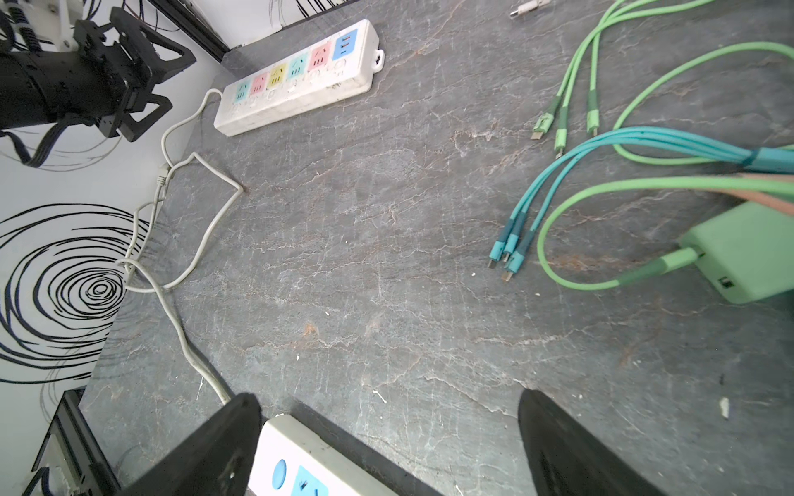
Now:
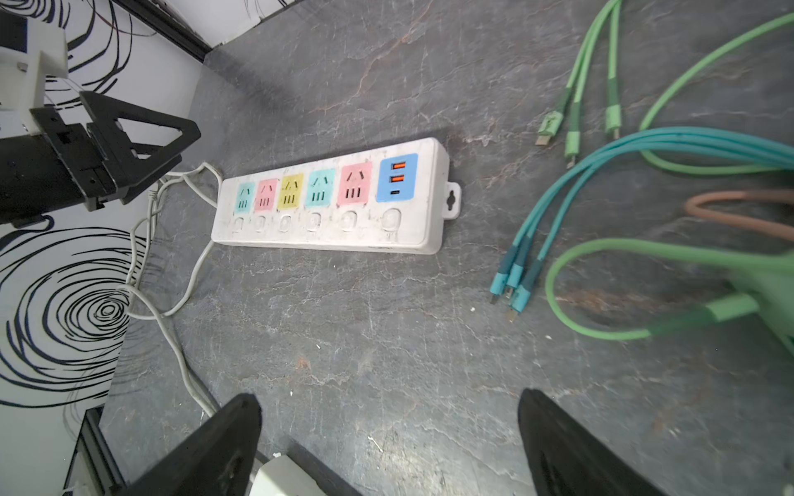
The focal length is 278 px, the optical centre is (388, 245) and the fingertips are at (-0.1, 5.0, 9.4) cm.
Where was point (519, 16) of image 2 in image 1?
[519, 39]
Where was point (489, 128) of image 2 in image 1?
[492, 126]
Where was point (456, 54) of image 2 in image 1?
[465, 66]
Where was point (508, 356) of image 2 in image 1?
[503, 312]
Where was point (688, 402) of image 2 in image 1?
[647, 338]
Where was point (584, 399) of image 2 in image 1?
[566, 343]
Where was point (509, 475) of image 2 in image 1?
[501, 411]
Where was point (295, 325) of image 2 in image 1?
[304, 296]
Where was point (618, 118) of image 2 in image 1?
[597, 120]
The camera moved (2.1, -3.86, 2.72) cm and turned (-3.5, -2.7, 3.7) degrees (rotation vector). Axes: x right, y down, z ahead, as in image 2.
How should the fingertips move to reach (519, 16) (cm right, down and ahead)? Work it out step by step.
Same point in image 1: (519, 39)
Lens distortion: small
With the camera's turn undone = (519, 39) rotated by (3.5, 2.7, -3.7) degrees = (527, -3)
Shift in y = -3 - 16 = -19 px
Pixels from centre = -3 - 245 = -248 px
Depth = (focal length · move down - pixels from centre · move ahead) / shift = (278 · (-3.86) - (-248) · 2.72) / (-19) = (-1073.08 - (-674.56)) / (-19) = -398.52 / (-19) = 21.0 cm
Right of the camera ≈ 10.0 cm
Down from the camera ≈ -16.3 cm
From the fingertips = (right, down, depth) - fingertips = (10.0, -16.3, 21.0) - (-0.1, 5.0, 9.4) = (10.1, -21.3, 11.6) cm
Between the fingers? no
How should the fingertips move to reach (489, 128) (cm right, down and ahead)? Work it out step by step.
Same point in image 1: (492, 126)
Lens distortion: small
With the camera's turn undone = (492, 126) rotated by (3.5, 2.7, -3.7) degrees = (502, 96)
Shift in y = 96 - 128 = -32 px
Pixels from centre = 96 - 245 = -149 px
Depth = (focal length · move down - pixels from centre · move ahead) / shift = (278 · (-3.86) - (-149) · 2.72) / (-32) = (-1073.08 - (-405.28)) / (-32) = -667.8 / (-32) = 20.9 cm
Right of the camera ≈ 7.6 cm
Down from the camera ≈ -8.2 cm
From the fingertips = (right, down, depth) - fingertips = (7.6, -8.2, 20.9) - (-0.1, 5.0, 9.4) = (7.7, -13.2, 11.5) cm
Between the fingers? no
